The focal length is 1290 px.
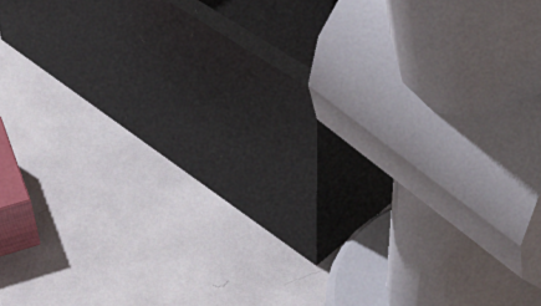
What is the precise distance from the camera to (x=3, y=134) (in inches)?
26.59

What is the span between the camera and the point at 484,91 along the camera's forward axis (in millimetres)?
445

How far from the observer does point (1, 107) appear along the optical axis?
741 mm

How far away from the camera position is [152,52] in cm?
65.6

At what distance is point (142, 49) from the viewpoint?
2.170ft
